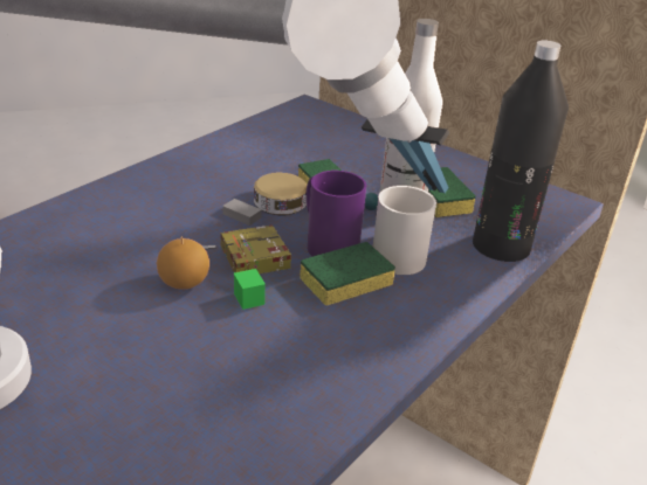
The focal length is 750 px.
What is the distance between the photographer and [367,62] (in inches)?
25.15

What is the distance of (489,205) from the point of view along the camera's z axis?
107.7 centimetres

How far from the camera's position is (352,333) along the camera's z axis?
3.097ft

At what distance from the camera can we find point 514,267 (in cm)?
109.4

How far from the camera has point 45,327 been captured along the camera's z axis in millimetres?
915

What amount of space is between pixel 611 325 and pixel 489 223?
138.6 cm

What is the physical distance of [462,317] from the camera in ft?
3.237

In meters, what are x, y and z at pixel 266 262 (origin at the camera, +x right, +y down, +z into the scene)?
(-0.079, 0.027, 1.031)

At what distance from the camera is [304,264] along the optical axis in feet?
3.317

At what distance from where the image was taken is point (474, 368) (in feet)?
5.562

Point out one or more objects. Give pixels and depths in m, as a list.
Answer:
- bottle [522,159]: 1.016 m
- block [249,289]: 0.957 m
- box [255,250]: 1.042 m
- can [280,193]: 1.161 m

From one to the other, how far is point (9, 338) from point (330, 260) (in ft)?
1.362

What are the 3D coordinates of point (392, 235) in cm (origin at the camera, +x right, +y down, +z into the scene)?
(9.5, -1.0, 102.9)
